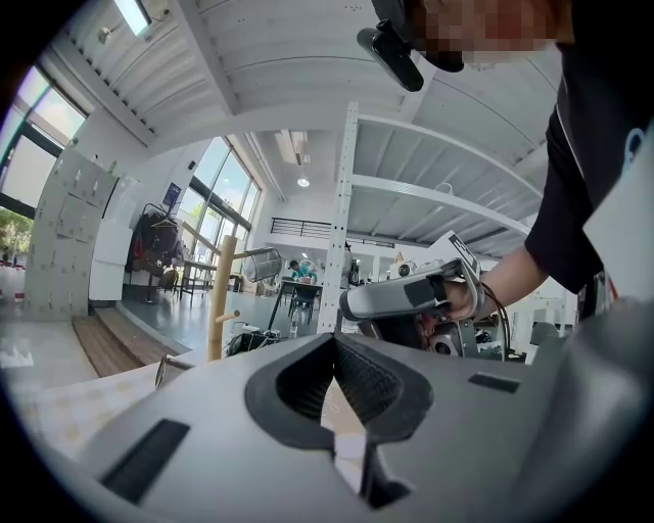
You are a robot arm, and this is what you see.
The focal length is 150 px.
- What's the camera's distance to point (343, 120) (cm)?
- 128.3 centimetres
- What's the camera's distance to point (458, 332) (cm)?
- 12.3 centimetres
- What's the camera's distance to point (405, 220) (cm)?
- 81.0 centimetres
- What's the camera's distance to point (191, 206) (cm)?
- 290.9 centimetres
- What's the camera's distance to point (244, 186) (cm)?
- 510.4 centimetres
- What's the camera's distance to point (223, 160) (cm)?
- 357.6 centimetres
